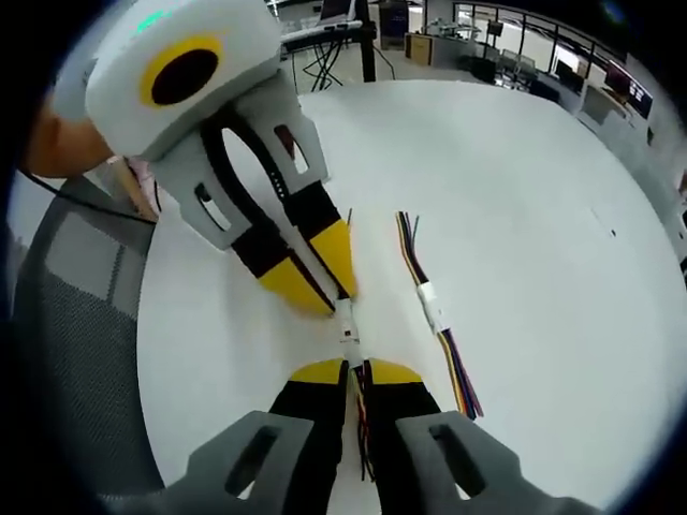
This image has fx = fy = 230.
> Camera distance of the spot at (297, 288)?
approx. 117 millimeters
> Estimate depth: the spot at (236, 172).
approx. 244 millimeters
> The spot at (280, 309) and the spot at (440, 315): which one is nearer to the camera?
the spot at (440, 315)
> Tell me the distance between the camera and the spot at (289, 241).
approx. 178 millimeters
> From this vantage point, how far off is the spot at (344, 366)?
approx. 100 millimeters
> The spot at (398, 382) is how far from the camera?
approx. 82 millimeters
